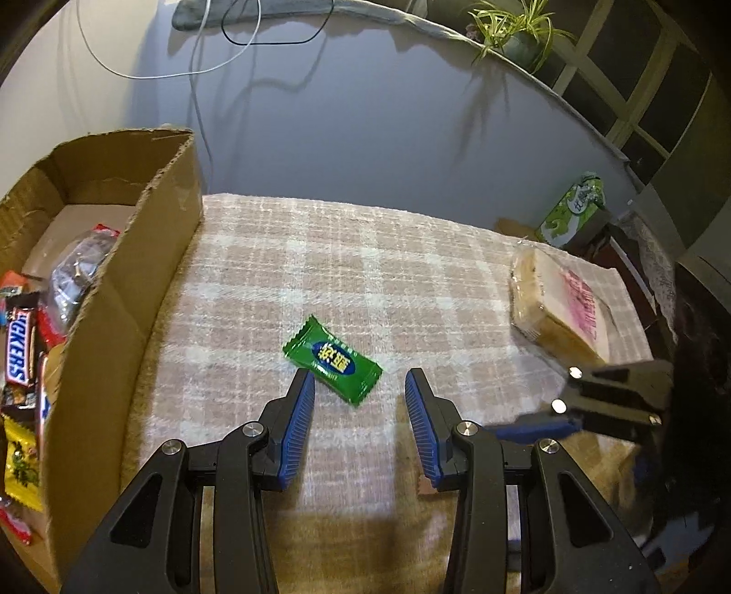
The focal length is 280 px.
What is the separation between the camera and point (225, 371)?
4.77 inches

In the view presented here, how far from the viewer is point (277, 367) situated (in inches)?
5.15

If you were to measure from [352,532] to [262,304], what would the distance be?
12.4 centimetres

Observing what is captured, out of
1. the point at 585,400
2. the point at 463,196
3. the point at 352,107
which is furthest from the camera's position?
the point at 463,196

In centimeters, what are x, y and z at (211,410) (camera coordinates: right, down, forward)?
(-6.9, 4.9, 10.9)

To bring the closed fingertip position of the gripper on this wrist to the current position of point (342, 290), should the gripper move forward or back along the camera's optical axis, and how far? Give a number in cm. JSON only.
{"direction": "forward", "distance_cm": 3.5}

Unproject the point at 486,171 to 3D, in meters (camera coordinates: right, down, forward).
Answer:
(0.334, -0.350, 0.635)

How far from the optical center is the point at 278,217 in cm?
18.4

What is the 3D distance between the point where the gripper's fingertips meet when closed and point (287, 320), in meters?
0.048

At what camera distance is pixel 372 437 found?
12.4 centimetres

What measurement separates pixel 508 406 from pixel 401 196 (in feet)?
2.100

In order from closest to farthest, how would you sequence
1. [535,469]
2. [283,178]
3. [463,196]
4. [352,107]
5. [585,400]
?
[535,469], [585,400], [352,107], [283,178], [463,196]

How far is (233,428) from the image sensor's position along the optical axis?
0.356 ft

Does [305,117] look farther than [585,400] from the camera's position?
Yes

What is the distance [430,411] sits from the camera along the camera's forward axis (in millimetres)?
91

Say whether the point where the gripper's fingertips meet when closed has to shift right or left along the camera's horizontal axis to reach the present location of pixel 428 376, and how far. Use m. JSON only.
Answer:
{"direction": "right", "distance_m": 0.038}

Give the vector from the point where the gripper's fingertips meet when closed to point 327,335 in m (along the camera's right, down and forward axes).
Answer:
(-0.017, -0.019, 0.010)

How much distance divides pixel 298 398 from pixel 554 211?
958 mm

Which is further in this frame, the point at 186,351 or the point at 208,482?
the point at 186,351

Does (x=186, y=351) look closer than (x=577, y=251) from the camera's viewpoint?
Yes

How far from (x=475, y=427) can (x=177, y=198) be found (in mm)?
165

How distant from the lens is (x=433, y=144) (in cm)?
56.6

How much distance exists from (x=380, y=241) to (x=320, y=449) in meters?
0.142

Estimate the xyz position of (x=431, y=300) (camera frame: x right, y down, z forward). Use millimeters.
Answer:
(47, -2, 180)

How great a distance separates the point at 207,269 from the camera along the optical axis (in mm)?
146

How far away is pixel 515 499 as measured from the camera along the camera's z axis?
0.118 m

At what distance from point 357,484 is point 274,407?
0.057 meters
